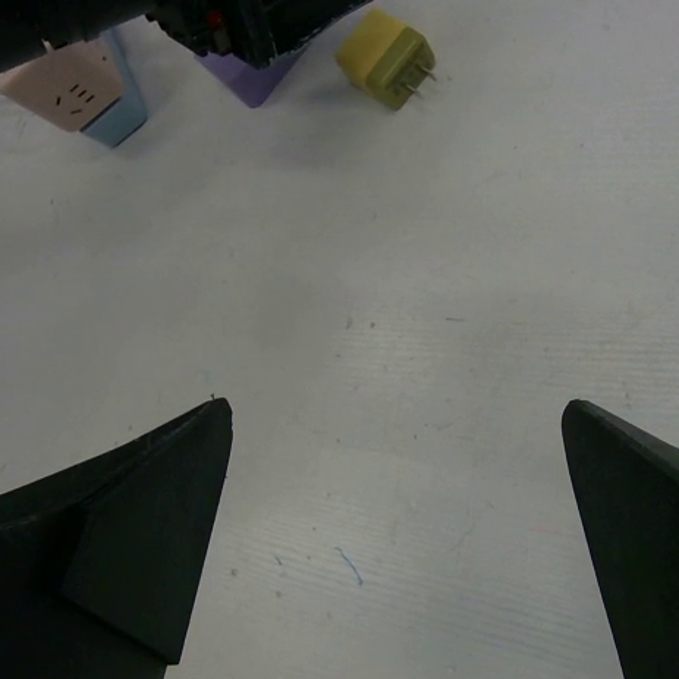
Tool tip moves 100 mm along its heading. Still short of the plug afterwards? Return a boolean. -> True
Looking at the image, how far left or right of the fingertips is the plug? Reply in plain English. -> 8 mm to the left, roughly.
